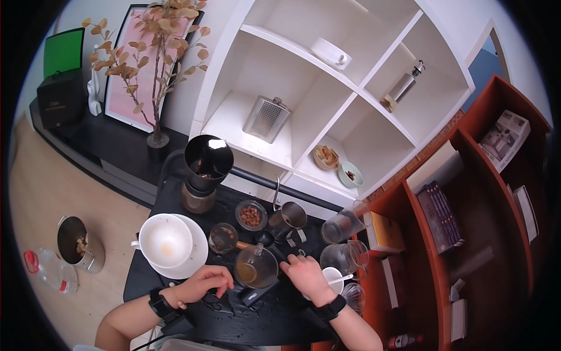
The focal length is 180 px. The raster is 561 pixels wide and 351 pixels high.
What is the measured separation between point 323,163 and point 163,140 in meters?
0.75

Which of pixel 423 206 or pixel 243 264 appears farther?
pixel 423 206

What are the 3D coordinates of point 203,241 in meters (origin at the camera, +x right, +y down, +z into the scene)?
(-0.175, 0.145, 0.345)

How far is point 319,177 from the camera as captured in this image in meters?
0.70

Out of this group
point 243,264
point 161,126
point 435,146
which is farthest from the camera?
point 161,126

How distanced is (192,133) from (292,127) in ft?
1.57

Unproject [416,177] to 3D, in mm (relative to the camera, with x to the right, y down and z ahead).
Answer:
(507, 10, 557)

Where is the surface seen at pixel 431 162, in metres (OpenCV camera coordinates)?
(0.556, -0.045, 0.514)

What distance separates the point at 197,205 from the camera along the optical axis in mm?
371

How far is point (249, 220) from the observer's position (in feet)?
1.44

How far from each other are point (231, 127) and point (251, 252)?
0.45 m

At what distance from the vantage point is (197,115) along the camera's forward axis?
48.8cm

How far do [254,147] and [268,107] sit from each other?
0.14m

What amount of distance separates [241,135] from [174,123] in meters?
0.61

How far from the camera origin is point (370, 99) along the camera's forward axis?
1.472 ft

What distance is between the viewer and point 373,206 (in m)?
0.75

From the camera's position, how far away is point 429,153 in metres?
0.54

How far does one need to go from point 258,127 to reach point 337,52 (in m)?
0.37

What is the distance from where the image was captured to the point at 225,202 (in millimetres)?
465

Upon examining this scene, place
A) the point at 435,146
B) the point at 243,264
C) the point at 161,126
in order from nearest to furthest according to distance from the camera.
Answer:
the point at 243,264 → the point at 435,146 → the point at 161,126

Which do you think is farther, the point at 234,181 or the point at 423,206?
the point at 234,181

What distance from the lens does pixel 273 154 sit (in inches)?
25.36
